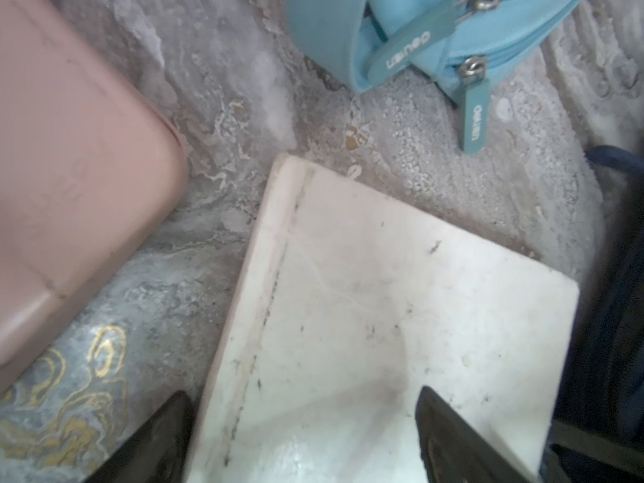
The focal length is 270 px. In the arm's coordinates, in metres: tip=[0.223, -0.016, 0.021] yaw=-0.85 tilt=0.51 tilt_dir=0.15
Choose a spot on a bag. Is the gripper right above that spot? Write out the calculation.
Bag: at (465, 41)
Going straight down, the gripper lands at: (301, 405)
Offset right in the image ≈ 0.055 m
Offset up in the image ≈ 0.117 m
Image right, in the arm's axes = (cos(yaw), sin(yaw)) = (cos(-0.85), sin(-0.85)) = (0.660, -0.751)
Image up, in the arm's axes = (-sin(yaw), cos(yaw)) = (0.751, 0.660)
Move = offset right · image right + offset up · image up = 0.055 · (0.660, -0.751) + 0.117 · (0.751, 0.660) = (0.124, 0.036) m
New position = tip + move = (0.223, -0.016) + (0.124, 0.036) = (0.347, 0.020) m
Distance to move = √(0.124² + 0.036²) = 0.129 m
Lined up (within 0.02 m)? 0.129 ≥ 0.02, so no
